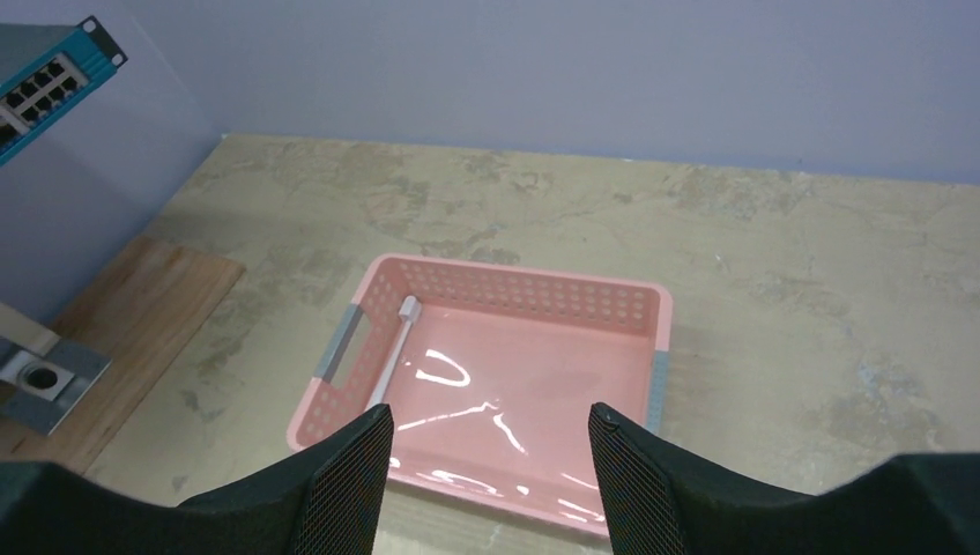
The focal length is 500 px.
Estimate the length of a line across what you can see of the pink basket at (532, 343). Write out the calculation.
Real span ≈ 29.3 cm
Opposite edges: (337, 332), (659, 418)
Span in the image = √((659 - 337)² + (418 - 332)²) = 333 px
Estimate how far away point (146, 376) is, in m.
0.582
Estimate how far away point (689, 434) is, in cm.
44.1
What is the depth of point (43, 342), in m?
0.560
